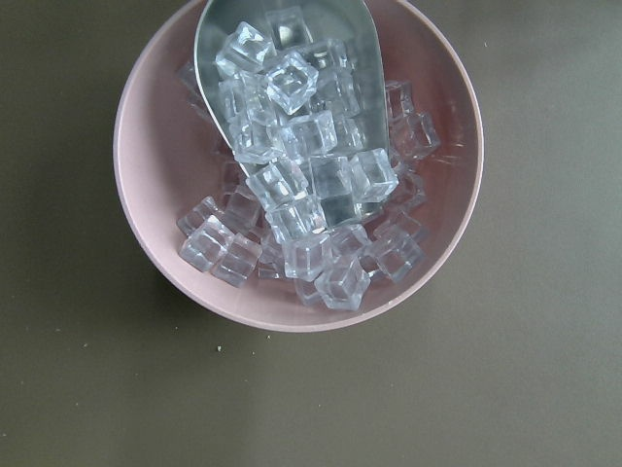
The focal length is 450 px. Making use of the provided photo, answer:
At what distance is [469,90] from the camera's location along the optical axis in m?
0.241

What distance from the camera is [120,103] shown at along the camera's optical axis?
242mm

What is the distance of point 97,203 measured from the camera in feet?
1.111

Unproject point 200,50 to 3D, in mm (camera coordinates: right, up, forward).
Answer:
(-59, 97, 239)

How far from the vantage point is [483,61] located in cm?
34.2

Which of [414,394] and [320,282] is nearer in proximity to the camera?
[320,282]

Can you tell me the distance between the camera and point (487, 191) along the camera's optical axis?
336mm

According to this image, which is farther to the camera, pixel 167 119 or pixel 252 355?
pixel 252 355

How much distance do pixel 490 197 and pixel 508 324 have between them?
0.094 meters

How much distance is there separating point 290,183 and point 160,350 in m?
0.172

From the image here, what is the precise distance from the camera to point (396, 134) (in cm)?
28.6

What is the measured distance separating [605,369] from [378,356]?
0.167 m

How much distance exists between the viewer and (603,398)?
1.074ft

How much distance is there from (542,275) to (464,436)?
5.15 inches

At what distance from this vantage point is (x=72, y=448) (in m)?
0.327

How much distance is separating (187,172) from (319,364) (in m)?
0.166

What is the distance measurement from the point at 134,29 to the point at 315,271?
24.4 centimetres

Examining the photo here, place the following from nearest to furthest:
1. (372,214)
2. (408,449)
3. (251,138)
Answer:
(251,138), (372,214), (408,449)

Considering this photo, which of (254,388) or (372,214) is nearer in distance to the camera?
(372,214)

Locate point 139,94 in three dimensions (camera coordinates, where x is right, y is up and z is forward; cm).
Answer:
(-9.7, 7.7, 25.1)

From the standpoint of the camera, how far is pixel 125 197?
241 mm

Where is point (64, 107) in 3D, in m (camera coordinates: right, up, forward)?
(-0.189, 0.095, 0.343)

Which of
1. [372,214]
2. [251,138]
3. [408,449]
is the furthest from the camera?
[408,449]
